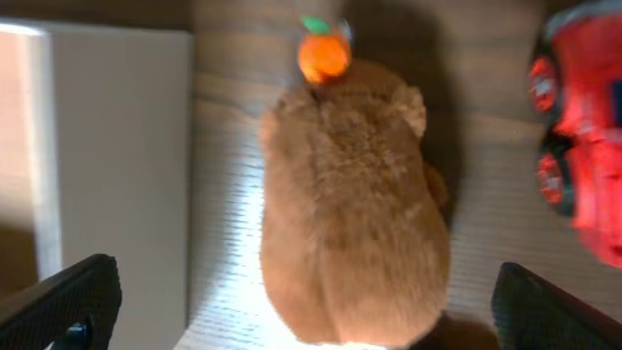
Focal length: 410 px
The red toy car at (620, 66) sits 0.131 m from the gripper's fingertips.
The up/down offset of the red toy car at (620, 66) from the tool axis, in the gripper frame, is 0.038 m up.
